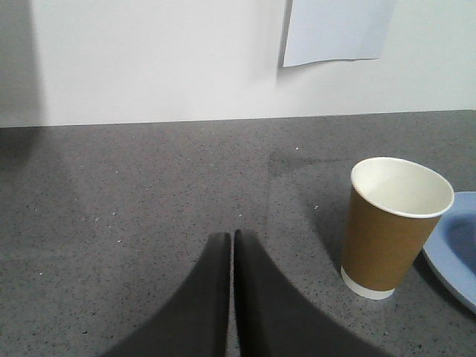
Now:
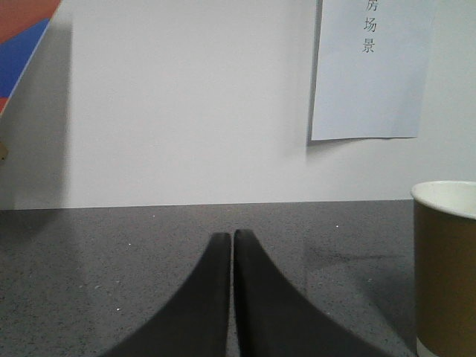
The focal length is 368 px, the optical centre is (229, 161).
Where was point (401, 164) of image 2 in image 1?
[362, 84]
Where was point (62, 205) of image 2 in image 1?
[43, 123]
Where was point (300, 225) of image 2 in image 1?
[265, 149]
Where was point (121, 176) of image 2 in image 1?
[97, 95]
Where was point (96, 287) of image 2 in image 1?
[96, 219]
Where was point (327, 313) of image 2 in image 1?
[280, 240]
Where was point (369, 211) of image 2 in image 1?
[326, 130]
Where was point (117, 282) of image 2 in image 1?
[113, 214]
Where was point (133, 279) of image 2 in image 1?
[126, 211]
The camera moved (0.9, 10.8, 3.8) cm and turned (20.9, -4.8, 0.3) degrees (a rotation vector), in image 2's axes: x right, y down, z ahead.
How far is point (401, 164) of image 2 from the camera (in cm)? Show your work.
In image 1: (362, 84)
Lens distortion: small
Corrected for the turn = (362, 84) rotated by (-20.9, 4.8, -0.3) degrees = (397, 219)
Shift in y = 219 − 164 = 55 px
Pixels from centre = 219 − 161 = 58 px
Depth = (focal length × move down − pixels from centre × move ahead) ÷ shift = (368 × 10.8 − 58 × 3.8) ÷ 55 = (3974.4 − 220.4) ÷ 55 = 3754 ÷ 55 = 68.3 cm
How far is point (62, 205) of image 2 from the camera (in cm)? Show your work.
In image 1: (43, 123)
Lens distortion: small
Corrected for the turn = (43, 123) rotated by (-20.9, 4.8, -0.3) degrees = (76, 259)
Shift in y = 259 − 205 = 54 px
Pixels from centre = 259 − 161 = 98 px
Depth = (focal length × move down − pixels from centre × move ahead) ÷ shift = (368 × 10.8 − 98 × 3.8) ÷ 54 = (3974.4 − 372.4) ÷ 54 = 3602 ÷ 54 = 66.7 cm
